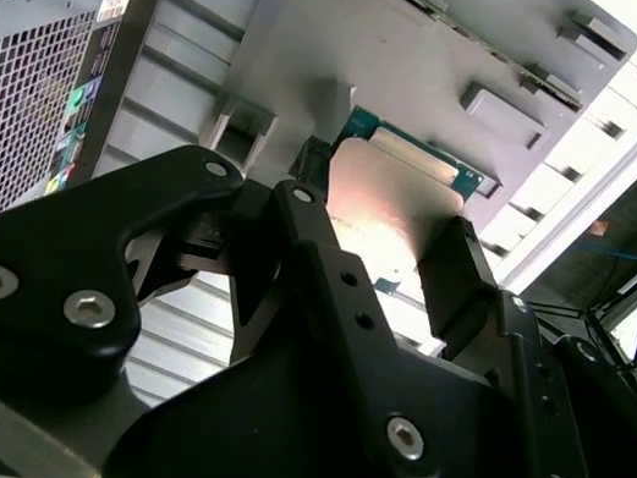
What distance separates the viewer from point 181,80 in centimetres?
32.6

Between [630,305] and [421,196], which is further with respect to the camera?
[630,305]

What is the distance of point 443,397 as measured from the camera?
0.267ft

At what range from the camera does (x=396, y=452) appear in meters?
0.062

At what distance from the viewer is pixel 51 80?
0.244m

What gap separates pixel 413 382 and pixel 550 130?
0.997ft

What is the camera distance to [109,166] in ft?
1.191

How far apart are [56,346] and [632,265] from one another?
1.571m

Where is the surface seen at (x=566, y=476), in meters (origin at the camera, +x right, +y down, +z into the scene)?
(0.037, 0.036, 0.071)

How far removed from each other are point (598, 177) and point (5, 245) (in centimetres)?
37.7

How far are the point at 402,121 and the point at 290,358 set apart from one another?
0.904 feet

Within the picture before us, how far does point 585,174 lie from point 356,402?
348mm

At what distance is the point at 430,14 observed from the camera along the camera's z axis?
0.897 ft

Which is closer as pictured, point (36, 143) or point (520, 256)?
point (36, 143)

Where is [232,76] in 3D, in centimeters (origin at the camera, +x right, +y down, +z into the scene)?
(-5.6, -10.7, 31.8)

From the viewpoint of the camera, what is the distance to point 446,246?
14.8cm

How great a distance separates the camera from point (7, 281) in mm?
66

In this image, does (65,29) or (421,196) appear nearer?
(421,196)

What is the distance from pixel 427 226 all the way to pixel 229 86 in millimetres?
217

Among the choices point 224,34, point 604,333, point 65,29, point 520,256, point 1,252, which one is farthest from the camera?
point 604,333

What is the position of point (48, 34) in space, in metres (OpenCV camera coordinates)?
(-0.119, -0.090, 0.216)

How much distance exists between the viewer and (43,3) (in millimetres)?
197

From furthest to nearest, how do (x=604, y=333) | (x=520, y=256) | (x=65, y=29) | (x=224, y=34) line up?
(x=604, y=333), (x=520, y=256), (x=224, y=34), (x=65, y=29)
